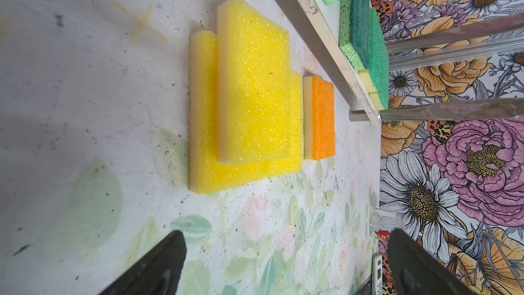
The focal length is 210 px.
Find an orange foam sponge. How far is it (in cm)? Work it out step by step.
Position in the image: (319, 90)
Endpoints: (318, 77), (319, 159)
Size in the image = sqrt((319 - 318)**2 + (159 - 77)**2) = 82 px
Real size ~ 11.5 cm
Distance from the camera = focal length * real size / size in the image = 210 * 11.5 / 82 = 29.5 cm
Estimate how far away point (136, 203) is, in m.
0.133
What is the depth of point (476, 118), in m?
0.371
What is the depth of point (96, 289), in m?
0.116
